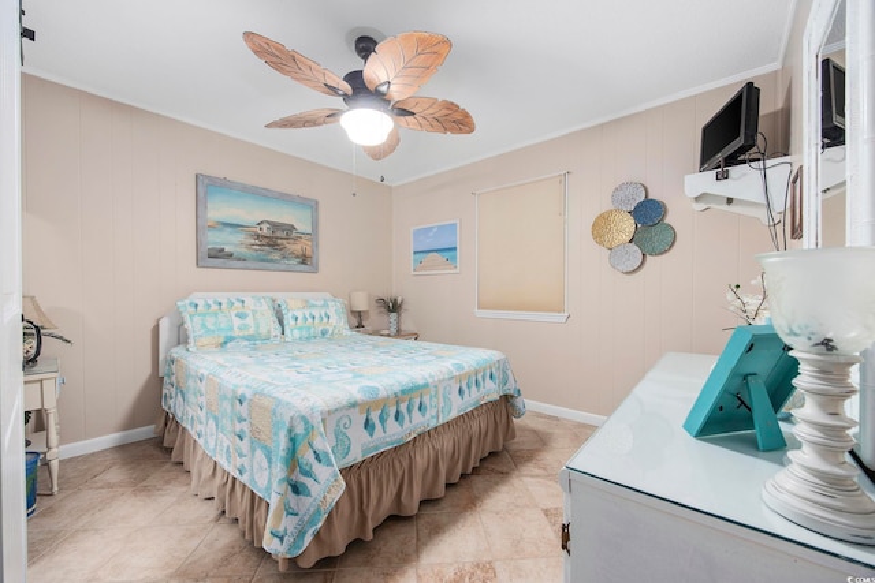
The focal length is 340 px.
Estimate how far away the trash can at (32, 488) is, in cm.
174.7
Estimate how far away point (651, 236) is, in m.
2.586
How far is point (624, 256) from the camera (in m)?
2.711
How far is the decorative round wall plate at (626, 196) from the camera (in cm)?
268.9
